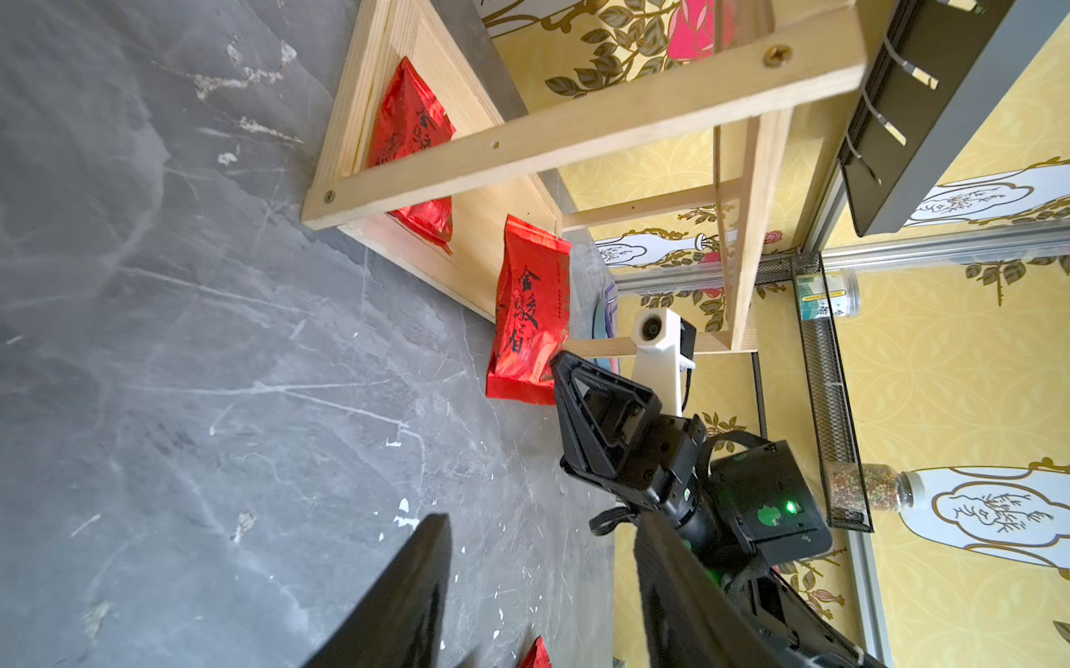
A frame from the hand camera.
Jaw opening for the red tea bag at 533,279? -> 0.050 m.
